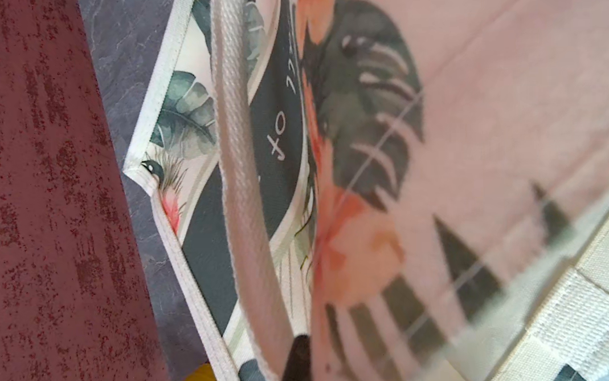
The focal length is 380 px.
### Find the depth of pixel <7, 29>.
Approximately 48.0 centimetres.

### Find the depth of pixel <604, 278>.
Approximately 19.7 centimetres.

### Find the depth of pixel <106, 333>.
Approximately 51.5 centimetres.

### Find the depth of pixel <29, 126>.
Approximately 48.5 centimetres.

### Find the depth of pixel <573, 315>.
Approximately 20.0 centimetres.

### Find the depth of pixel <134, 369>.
Approximately 53.8 centimetres.

